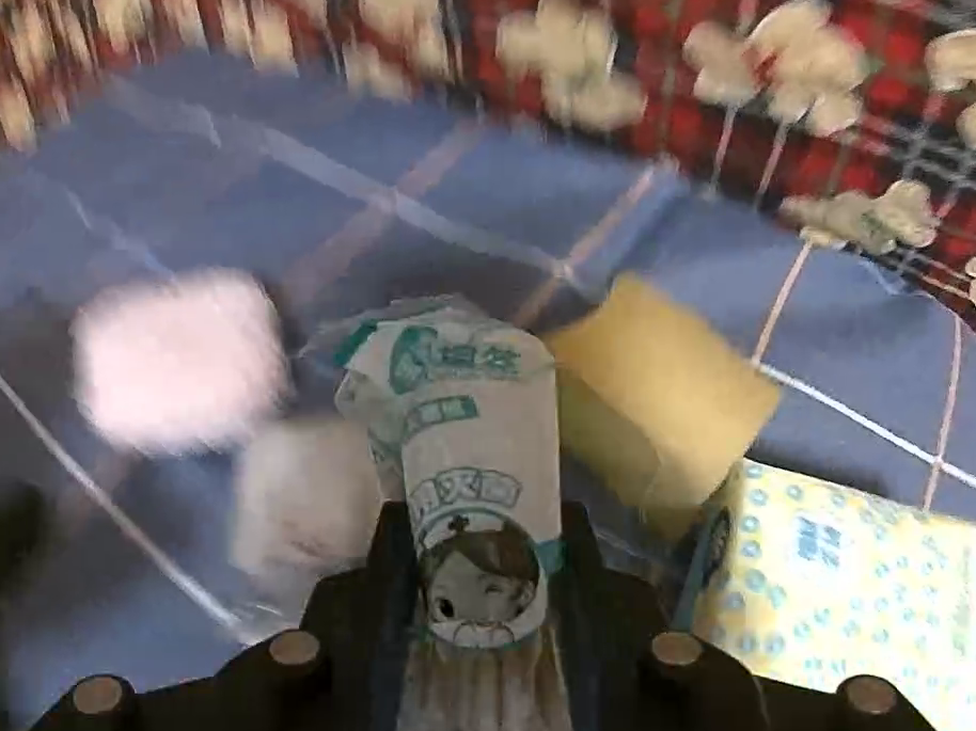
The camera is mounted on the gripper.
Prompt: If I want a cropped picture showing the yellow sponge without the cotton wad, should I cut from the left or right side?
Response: Left.

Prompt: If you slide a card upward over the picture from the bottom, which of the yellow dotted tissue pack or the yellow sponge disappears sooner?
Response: The yellow dotted tissue pack.

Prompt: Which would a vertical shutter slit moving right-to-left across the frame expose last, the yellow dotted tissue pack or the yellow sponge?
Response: The yellow sponge.

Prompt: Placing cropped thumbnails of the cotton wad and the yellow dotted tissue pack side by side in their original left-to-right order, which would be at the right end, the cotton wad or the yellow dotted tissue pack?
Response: The yellow dotted tissue pack.

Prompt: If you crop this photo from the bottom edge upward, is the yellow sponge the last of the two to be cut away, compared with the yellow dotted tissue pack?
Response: Yes.

